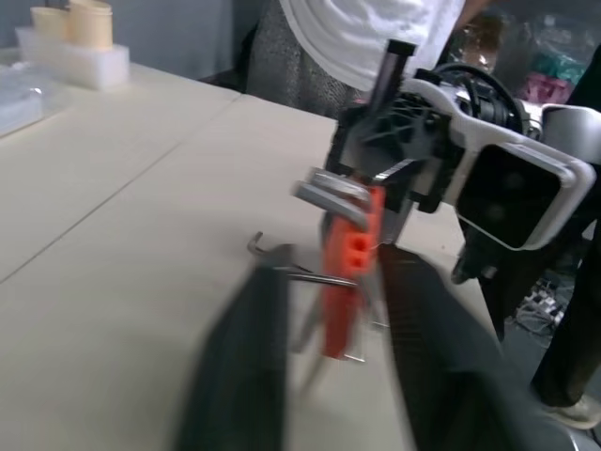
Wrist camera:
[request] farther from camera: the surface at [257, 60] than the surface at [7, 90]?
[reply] Yes
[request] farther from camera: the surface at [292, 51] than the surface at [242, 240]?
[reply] Yes
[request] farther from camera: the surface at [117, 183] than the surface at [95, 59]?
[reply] No
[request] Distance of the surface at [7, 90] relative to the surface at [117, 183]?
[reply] 17.4 cm
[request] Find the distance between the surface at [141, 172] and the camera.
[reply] 41.0 cm
